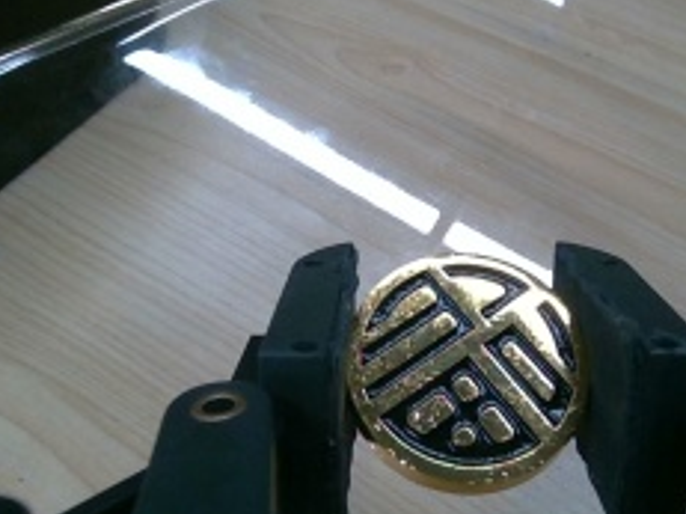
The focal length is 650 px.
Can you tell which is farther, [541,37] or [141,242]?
[541,37]

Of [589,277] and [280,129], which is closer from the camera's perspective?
[589,277]

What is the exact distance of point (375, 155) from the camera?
21.9 centimetres

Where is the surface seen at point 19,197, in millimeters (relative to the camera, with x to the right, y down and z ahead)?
(-103, -19, 215)

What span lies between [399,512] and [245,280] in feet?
0.258

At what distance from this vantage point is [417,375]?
8.5cm

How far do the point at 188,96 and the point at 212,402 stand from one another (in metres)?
0.189

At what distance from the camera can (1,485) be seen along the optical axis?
16.4 cm

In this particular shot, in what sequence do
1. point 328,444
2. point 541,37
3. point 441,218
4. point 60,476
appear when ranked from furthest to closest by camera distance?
point 541,37 > point 441,218 > point 60,476 > point 328,444

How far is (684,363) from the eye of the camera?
6.7 centimetres

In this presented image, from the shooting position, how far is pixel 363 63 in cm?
24.7

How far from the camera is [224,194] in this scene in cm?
21.2

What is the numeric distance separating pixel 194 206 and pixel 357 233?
0.174 ft

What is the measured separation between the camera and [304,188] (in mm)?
212

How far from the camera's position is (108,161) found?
22.2 centimetres

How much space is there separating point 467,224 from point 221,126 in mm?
94

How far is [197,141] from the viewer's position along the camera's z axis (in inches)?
8.91

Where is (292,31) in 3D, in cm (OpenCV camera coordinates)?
(-2.0, -9.0, 25.9)

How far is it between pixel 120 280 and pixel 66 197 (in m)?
0.039

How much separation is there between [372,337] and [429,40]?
0.635ft

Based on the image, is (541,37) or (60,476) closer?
(60,476)

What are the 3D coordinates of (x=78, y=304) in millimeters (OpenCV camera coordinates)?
(-75, 13, 192)

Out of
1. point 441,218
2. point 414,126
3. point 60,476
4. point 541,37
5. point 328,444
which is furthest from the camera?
point 541,37
